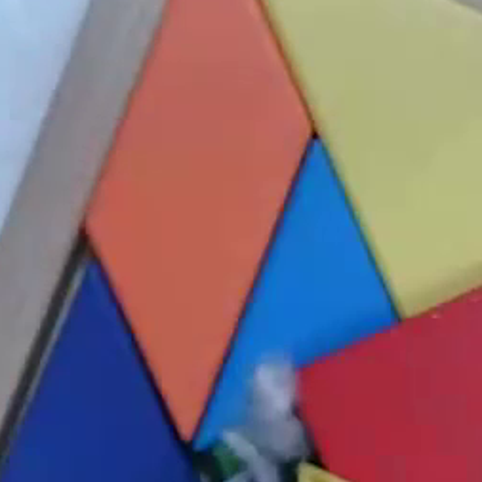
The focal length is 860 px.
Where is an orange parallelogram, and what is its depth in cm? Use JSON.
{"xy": [195, 183], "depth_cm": 12.1}
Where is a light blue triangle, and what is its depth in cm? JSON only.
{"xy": [309, 298], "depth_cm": 12.2}
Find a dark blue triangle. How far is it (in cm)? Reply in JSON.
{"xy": [88, 477], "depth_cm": 12.3}
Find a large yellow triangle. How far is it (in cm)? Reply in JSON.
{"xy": [479, 143], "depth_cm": 12.3}
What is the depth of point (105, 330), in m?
0.122
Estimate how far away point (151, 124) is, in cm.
12.1
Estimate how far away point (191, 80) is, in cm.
12.1
